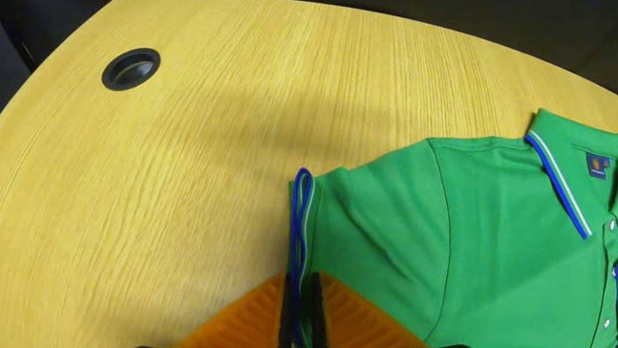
I want to know how far point (157, 205) is from the green shirt at (512, 265). Answer in centimetres. Answer in a sentence.
Answer:
Point (157, 205) and the green shirt at (512, 265) are 21.2 cm apart.
Along the viewing direction, how far away is the green shirt at (512, 265)? Answer in centimetres. Answer in a sentence.
Answer:
The z-distance from the camera to the green shirt at (512, 265) is 14.7 cm.
From this vantage point, how far off is the sleeve at (369, 235)? Answer in centimetres. Answer in a sentence.
Answer:
The z-distance from the camera to the sleeve at (369, 235) is 15.6 cm.
Determine the distance from point (469, 99) to the sleeve at (369, 235). Answer in centimetres. Answer in a sentence.
Answer:
The direct distance between point (469, 99) and the sleeve at (369, 235) works out to 15.3 cm.
Identify the one closer to the camera: point (157, 205) or point (469, 99). Answer in a sentence.
Answer:
Point (157, 205) and point (469, 99) differ in depth, and the closer of them is point (157, 205).
